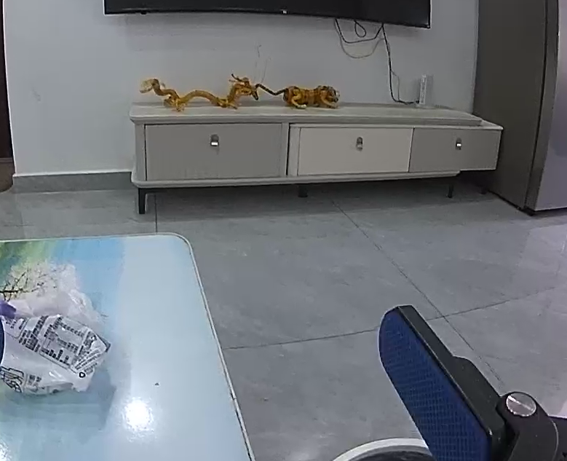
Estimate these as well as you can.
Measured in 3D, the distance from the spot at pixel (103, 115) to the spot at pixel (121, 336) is 1.71 metres.
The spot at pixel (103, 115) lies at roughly 1.85 metres from the camera.
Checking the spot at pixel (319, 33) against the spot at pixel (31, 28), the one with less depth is the spot at pixel (31, 28).
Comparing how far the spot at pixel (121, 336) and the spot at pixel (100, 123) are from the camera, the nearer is the spot at pixel (121, 336).
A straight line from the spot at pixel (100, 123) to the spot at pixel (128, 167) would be 0.25 metres long.
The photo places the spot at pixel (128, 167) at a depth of 1.99 metres.
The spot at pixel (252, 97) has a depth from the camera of 1.92 metres.
